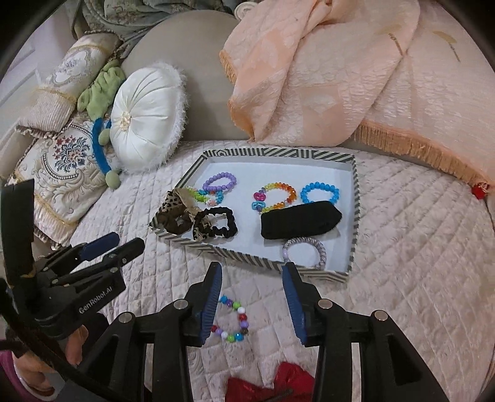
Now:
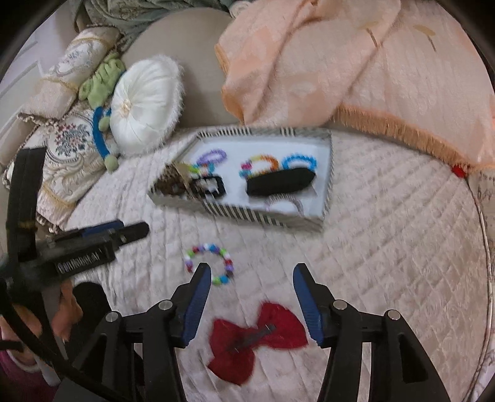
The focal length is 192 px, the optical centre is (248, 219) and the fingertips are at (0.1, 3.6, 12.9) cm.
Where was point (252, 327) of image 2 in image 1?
[268, 388]
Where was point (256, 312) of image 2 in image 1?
[273, 372]
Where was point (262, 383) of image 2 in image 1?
out of view
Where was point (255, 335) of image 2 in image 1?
[271, 398]
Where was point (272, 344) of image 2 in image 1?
out of view
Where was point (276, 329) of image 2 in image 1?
[293, 392]
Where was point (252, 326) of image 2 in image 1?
[269, 386]
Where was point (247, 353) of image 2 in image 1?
out of view
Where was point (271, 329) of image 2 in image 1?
[289, 392]
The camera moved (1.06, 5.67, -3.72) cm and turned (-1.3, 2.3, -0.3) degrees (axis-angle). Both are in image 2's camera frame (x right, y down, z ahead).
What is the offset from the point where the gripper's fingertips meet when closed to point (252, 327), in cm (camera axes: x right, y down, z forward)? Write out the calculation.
Match in image 1: (268, 388)
Lens distortion: too large to triangulate
Depth by eye ≈ 18.5 cm
Right of the camera ≈ 0.4 cm
Down from the camera ≈ 11.8 cm
From the fingertips = (right, down, depth) − fingertips = (0.4, 11.8, 18.5) − (0.1, 3.6, 12.9) = (0.3, 8.2, 5.6) cm
If I closed now, would that point be between the fingertips? no
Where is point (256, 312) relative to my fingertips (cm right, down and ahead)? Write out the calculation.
Match in image 1: (273, 372)
Lens distortion: too large to triangulate
Depth by eye ≈ 20.2 cm
Right of the camera ≈ 0.9 cm
Down from the camera ≈ 10.7 cm
From the fingertips = (right, down, depth) − fingertips = (0.9, 10.7, 20.2) − (0.1, 3.6, 12.9) = (0.8, 7.1, 7.3) cm
If I closed now, would that point be between the fingertips? no
